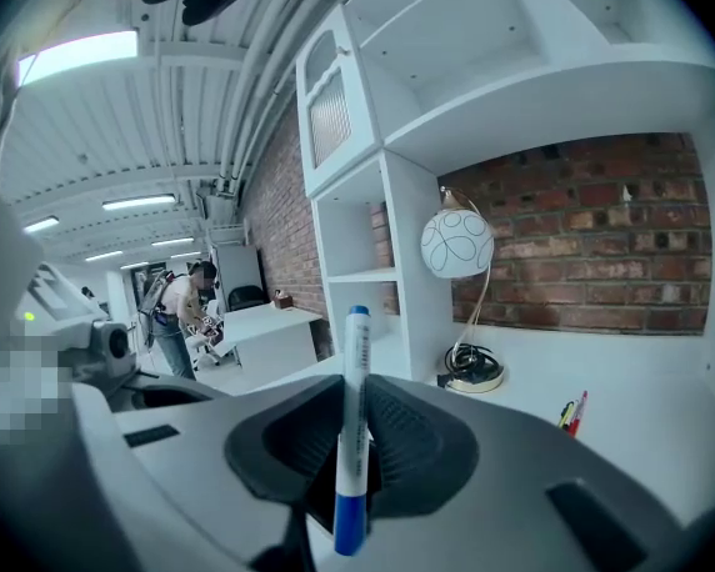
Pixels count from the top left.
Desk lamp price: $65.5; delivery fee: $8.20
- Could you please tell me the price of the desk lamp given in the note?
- $65.5
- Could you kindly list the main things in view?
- In view are a gripper with a marker, a white desk with shelves, a round lamp, some pens, a brick wall, a person and another table.
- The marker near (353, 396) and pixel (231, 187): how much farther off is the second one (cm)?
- 224.5 cm.
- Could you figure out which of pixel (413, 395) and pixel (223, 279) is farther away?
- Pixel (223, 279).
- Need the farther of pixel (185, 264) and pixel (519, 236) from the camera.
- Pixel (185, 264).
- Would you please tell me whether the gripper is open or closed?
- Closed around a marker.
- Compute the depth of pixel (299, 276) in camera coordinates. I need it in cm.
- 148.3 cm.
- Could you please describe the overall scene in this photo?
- The photo shows a bright indoor workspace with brick walls, a white ceiling and long ceiling lights. In front is a white desk with shelves and a round patterned lamp, seen past a gripper holding a pen-like item. In the background, a person wearing a backpack-like pack stands near another white table.
